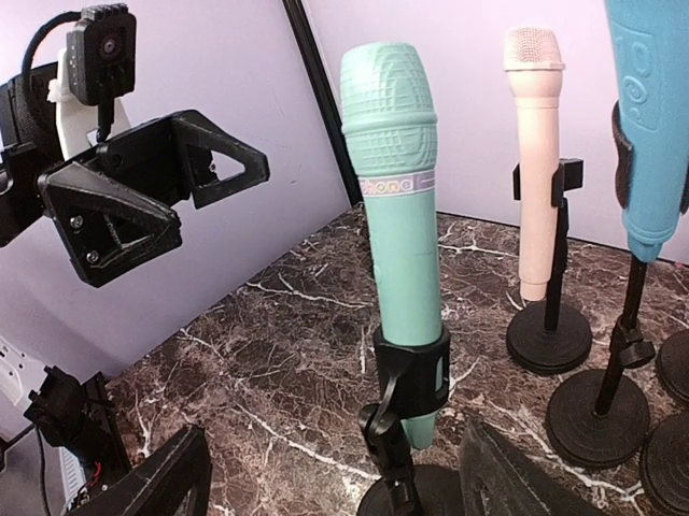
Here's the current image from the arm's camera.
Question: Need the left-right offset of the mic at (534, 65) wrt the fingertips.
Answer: 13.9cm right

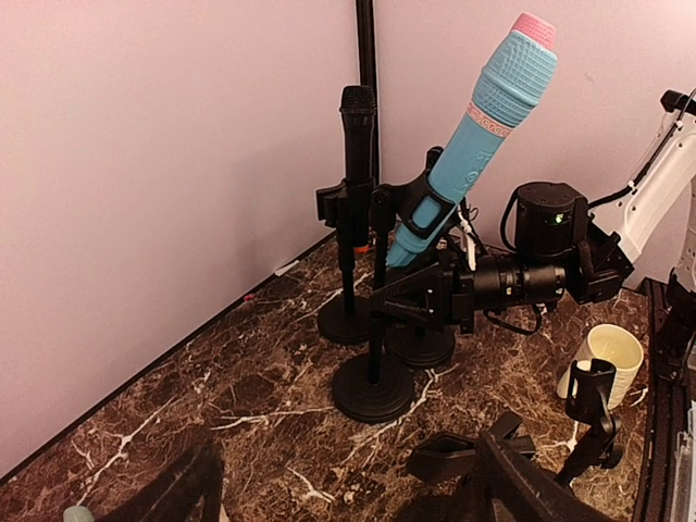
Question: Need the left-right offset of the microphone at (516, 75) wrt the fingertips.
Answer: 10.7cm right

